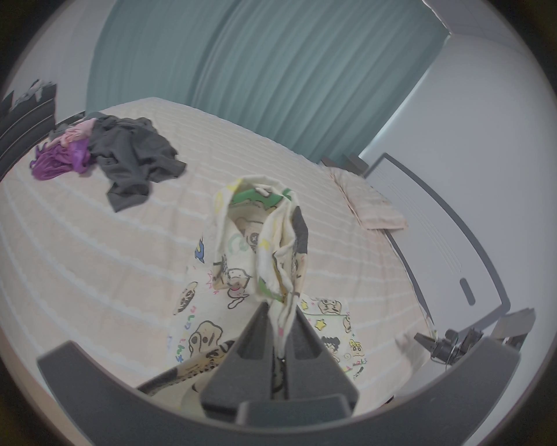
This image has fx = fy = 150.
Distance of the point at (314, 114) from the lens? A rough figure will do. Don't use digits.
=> One thousand one hundred seventy-two millimetres.
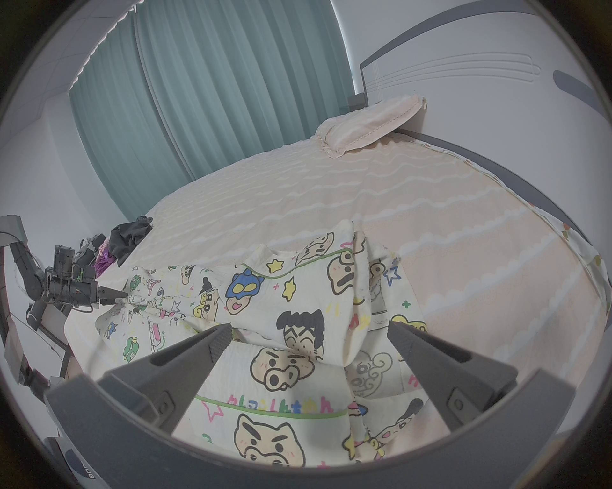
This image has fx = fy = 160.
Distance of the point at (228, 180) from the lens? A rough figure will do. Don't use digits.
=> Seven hundred thirty-three millimetres.
